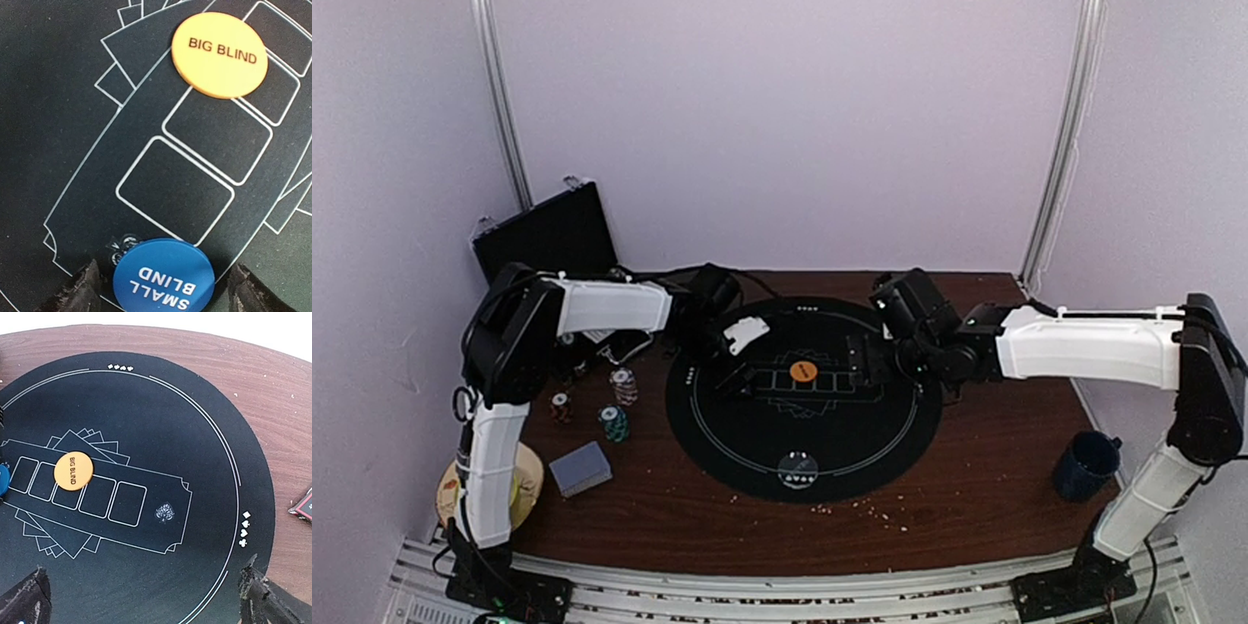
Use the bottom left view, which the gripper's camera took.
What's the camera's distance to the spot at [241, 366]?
That's 33.4 cm.

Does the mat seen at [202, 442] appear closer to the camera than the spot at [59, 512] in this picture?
No

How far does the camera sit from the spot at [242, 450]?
Looks like 26.7 cm.

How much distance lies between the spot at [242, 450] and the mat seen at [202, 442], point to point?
My estimate is 5.4 cm.

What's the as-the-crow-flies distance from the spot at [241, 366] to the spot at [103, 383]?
roughly 23.3 cm

